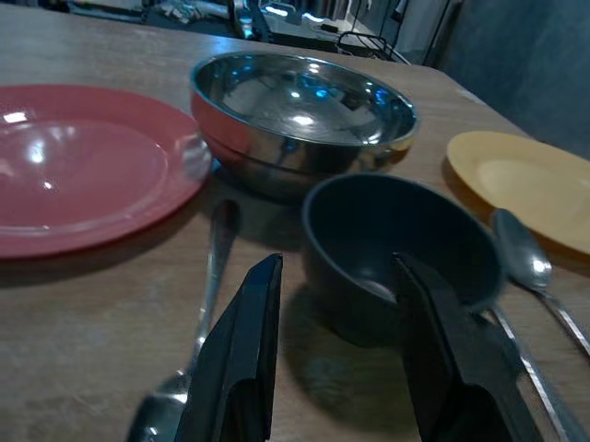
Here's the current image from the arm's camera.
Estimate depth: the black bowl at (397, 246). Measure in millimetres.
I'd say 225 millimetres.
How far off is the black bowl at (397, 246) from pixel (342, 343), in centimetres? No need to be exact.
Around 7 centimetres.
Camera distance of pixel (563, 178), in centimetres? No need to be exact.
The camera is 40 centimetres from pixel (563, 178).
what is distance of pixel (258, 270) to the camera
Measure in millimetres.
The depth is 95 millimetres.
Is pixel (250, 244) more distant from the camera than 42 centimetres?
no
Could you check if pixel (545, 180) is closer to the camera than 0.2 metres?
no
